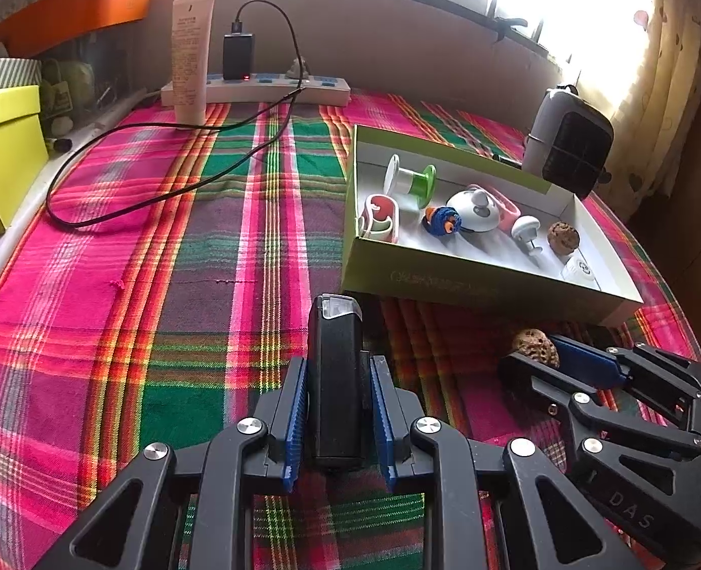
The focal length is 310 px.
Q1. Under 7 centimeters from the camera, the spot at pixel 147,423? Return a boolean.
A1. False

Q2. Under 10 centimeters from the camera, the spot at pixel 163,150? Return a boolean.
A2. False

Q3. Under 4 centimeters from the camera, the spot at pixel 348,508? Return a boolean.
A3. False

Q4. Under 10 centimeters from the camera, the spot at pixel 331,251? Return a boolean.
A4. False

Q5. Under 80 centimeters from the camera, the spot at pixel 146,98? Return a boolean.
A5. True

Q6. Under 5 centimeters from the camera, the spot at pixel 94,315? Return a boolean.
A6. False

